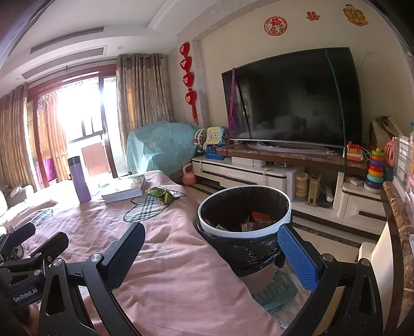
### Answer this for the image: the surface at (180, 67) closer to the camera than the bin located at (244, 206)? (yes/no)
no

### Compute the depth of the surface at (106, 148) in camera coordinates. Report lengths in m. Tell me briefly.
Maybe 2.2 metres.

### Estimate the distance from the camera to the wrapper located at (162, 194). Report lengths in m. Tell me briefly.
I'd say 0.5 metres.

